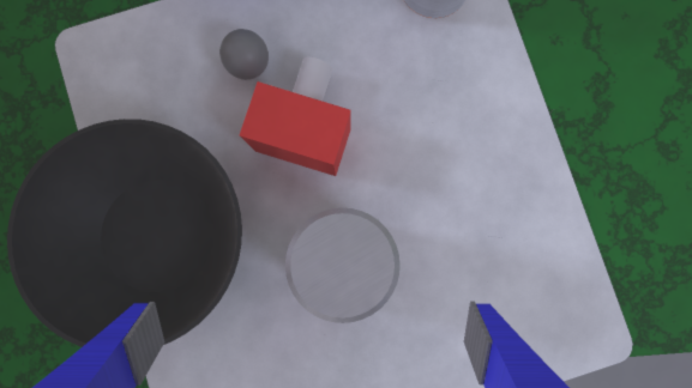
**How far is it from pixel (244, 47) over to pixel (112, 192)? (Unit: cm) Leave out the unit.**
17

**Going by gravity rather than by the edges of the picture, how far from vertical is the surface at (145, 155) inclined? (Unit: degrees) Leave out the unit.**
38

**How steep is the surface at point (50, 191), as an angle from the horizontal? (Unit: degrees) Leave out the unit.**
60

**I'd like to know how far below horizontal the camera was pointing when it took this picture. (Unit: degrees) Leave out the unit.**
83

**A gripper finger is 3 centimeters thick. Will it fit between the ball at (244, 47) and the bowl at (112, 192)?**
yes

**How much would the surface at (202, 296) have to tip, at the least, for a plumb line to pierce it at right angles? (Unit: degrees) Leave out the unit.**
54

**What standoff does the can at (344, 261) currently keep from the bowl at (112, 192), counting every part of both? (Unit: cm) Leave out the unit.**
4

